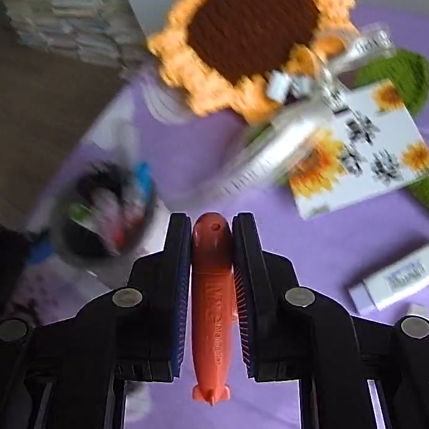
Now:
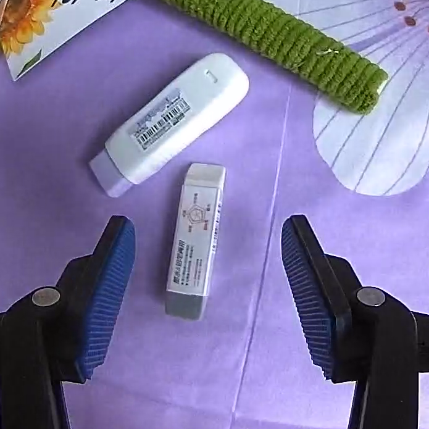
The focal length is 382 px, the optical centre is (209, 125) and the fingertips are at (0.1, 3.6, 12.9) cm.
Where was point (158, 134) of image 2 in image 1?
[403, 284]
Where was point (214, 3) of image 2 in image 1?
out of view
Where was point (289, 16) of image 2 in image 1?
out of view
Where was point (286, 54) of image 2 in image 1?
out of view
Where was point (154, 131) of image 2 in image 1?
[401, 281]
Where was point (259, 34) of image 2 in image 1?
out of view
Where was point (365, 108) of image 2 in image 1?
out of view
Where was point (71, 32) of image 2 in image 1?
[352, 197]
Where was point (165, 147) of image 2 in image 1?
[403, 292]
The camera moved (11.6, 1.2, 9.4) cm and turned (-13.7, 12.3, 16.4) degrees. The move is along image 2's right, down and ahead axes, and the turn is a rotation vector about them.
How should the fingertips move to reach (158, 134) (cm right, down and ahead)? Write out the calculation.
Same point in image 1: (403, 284)
Lens distortion: too large to triangulate
Depth: about 15.7 cm
Right of the camera = (x - centre x) * depth / focal length = (158 - 209) * 15.7 / 382 = -2.1 cm
Down from the camera = (y - centre y) * depth / focal length = (134 - 125) * 15.7 / 382 = 0.4 cm
Offset = (right, down, depth) - fingertips = (-2.1, 0.4, 15.7) - (0.1, 3.6, 12.9) = (-2.2, -3.2, 2.8) cm
Would the fingertips close on that exact spot? no
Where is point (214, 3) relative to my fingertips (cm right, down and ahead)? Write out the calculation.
Same point in image 1: out of view, so can't triangulate
Depth: about 16.6 cm
Right of the camera: about 0.2 cm
Down from the camera: about -5.5 cm
Offset = (right, down, depth) - fingertips = (0.2, -5.5, 16.6) - (0.1, 3.6, 12.9) = (0.1, -9.1, 3.7) cm
Would the fingertips close on that exact spot? no
